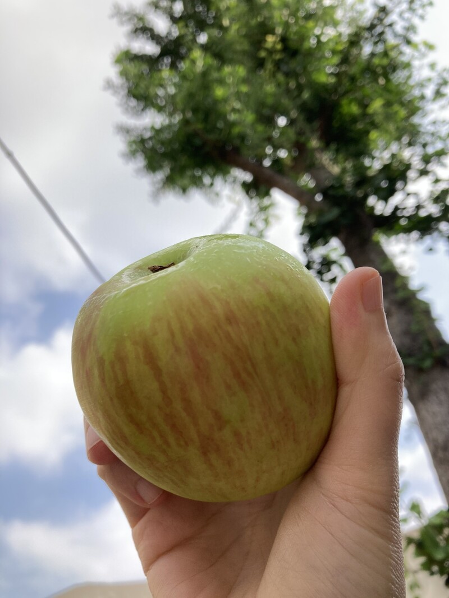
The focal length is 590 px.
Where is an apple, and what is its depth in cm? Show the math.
Position in the image: (210, 367)
Edges: (118, 272), (305, 469)
Size in pixels = sqrt((305 - 118)^2 + (469 - 272)^2) = 272 px
Physical size: about 7.7 cm
Depth = focal length * physical size / size in pixels = 590 * 7.7 / 272 = 16.7 cm
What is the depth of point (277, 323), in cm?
16.8
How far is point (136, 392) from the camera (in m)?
0.165
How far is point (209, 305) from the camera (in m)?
0.165
